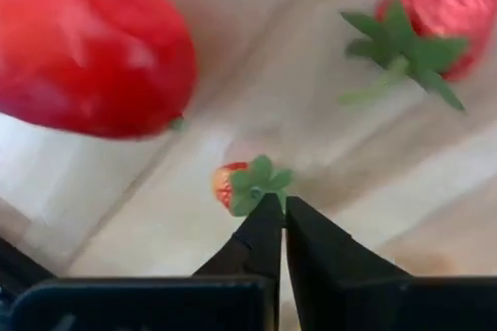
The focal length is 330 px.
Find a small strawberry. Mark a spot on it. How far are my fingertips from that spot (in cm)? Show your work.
Where the fingertips would meet: pixel (282, 209), depth ~ 11.0 cm
Small strawberry: pixel (245, 180), depth ~ 14.0 cm
Forward = object depth - fingertip depth = 14.0 - 11.0 = 3.0 cm
Right of the fingertips ~ -1.3 cm
Down from the fingertips ~ -0.7 cm
Straight-line distance = sqrt(forward**2 + right**2 + down**2) = sqrt(3.0**2 + (-1.3)**2 + (-0.7)**2) = 3.3 cm
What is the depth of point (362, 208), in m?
0.141
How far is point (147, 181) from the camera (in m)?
0.159
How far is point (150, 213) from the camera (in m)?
0.168
